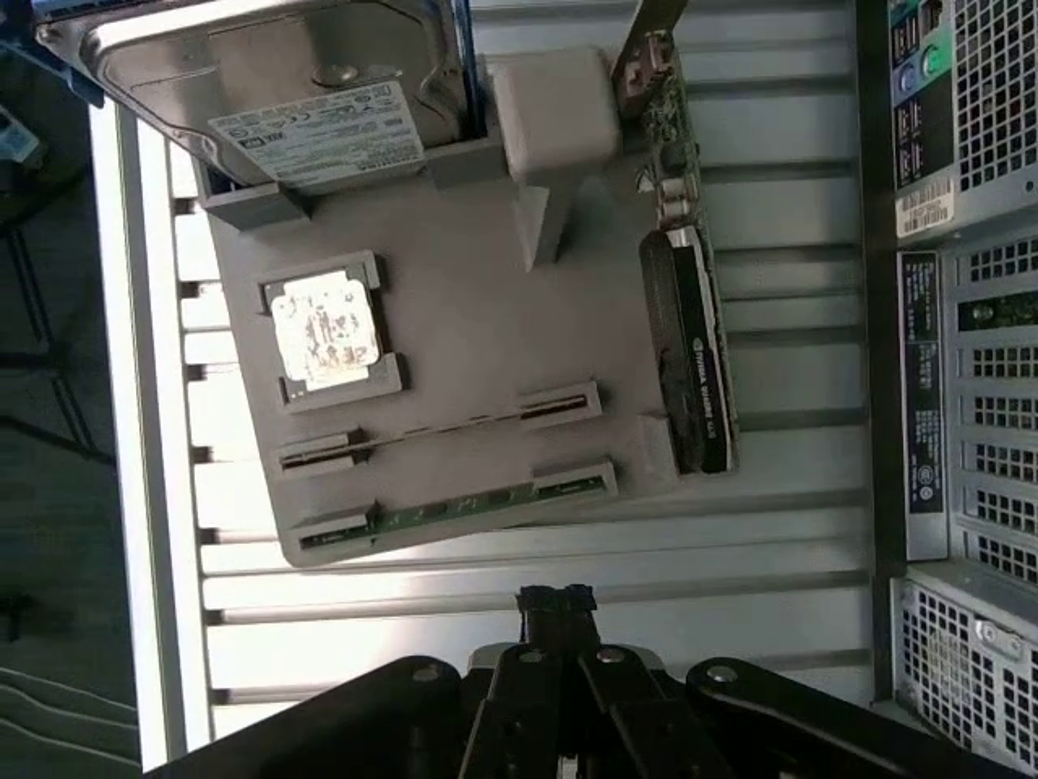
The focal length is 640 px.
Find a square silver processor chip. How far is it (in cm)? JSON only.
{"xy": [326, 333], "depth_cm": 28.4}
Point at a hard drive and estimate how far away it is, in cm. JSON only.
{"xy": [312, 96], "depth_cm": 19.8}
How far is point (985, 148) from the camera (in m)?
0.232
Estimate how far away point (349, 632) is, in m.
0.308
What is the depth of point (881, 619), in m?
0.304
